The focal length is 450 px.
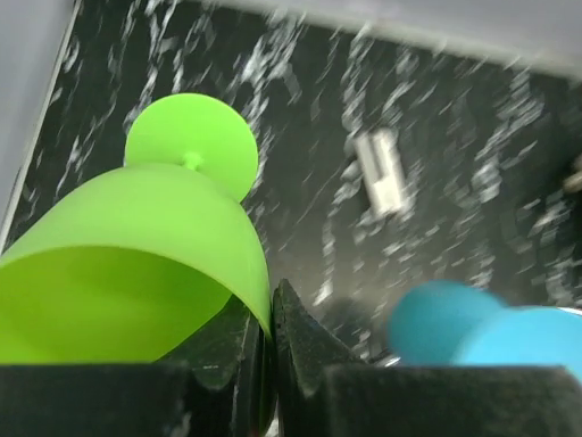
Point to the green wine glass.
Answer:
[135,257]

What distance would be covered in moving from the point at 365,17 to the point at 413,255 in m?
0.325

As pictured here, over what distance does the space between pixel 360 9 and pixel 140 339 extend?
570mm

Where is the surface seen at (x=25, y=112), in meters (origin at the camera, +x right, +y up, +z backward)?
(-0.330, 0.132, -0.539)

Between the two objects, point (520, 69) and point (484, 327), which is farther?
point (520, 69)

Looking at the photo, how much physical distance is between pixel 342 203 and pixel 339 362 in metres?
0.480

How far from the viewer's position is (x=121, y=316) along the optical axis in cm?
15.7

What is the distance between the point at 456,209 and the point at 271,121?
258 millimetres

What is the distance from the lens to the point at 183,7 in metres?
0.595

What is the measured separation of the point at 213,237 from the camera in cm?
11.8

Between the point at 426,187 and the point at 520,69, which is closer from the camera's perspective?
the point at 426,187

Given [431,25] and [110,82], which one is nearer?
[110,82]

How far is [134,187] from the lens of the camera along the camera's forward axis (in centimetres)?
12.6

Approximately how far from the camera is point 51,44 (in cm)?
56.5

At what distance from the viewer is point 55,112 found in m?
0.549

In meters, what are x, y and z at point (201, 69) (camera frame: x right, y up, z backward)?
(-0.116, 0.192, -0.577)

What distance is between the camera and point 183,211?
122 millimetres

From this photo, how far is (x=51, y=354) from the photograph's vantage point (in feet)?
0.452
